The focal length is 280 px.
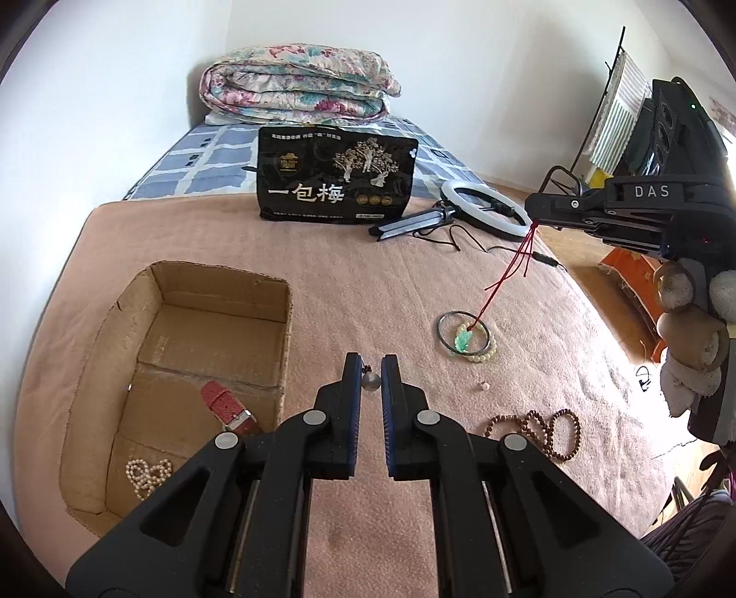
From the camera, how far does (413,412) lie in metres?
0.084

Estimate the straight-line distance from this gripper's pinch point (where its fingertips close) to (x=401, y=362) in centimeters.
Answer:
17.2

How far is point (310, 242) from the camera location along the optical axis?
1.322 feet

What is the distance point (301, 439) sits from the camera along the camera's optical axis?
0.067 m

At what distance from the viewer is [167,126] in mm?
581

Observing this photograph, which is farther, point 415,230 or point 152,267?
point 415,230

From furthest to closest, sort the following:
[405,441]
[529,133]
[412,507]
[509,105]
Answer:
[529,133]
[509,105]
[412,507]
[405,441]

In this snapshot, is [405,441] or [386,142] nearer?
[405,441]

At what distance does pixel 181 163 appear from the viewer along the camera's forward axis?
56.4cm

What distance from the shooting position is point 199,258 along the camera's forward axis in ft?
1.093

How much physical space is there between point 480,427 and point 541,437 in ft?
0.285

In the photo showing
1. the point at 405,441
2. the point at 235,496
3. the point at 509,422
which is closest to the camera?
the point at 235,496

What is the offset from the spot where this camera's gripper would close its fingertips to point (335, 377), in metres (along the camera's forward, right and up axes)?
(0.137, -0.033, -0.051)

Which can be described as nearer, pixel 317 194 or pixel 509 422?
pixel 509 422

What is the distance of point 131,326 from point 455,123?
1.822 metres

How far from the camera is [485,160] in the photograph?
1707 mm

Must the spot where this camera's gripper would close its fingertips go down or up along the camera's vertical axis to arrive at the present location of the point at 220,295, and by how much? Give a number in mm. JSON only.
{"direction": "up", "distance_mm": 30}

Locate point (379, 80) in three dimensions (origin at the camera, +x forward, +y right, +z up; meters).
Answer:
(0.813, 0.038, 0.748)

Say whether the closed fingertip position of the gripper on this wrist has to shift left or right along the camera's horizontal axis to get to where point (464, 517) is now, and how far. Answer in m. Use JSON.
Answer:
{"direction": "right", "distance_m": 0.020}

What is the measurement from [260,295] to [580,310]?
1.766ft

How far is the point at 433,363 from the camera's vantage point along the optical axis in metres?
0.301

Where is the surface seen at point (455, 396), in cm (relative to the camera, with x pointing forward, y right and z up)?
(27.6, 9.1, -11.2)

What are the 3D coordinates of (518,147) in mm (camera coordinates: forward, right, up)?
(1649, 1073, 1022)

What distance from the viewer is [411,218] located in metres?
0.461

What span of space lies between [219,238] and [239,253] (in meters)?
0.050

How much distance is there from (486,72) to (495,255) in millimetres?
1519

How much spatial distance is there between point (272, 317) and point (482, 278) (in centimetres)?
32.2
